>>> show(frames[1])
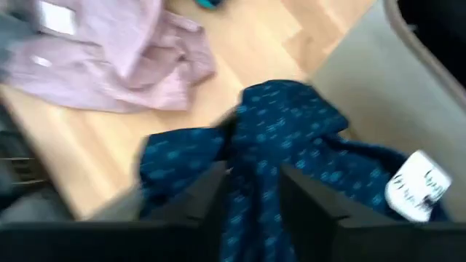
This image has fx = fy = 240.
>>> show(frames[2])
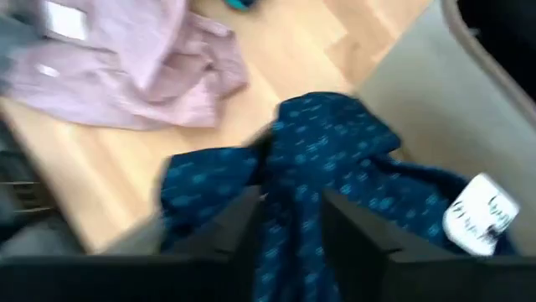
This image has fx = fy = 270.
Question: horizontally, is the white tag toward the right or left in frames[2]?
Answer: left

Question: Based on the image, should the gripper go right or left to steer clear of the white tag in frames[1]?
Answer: right

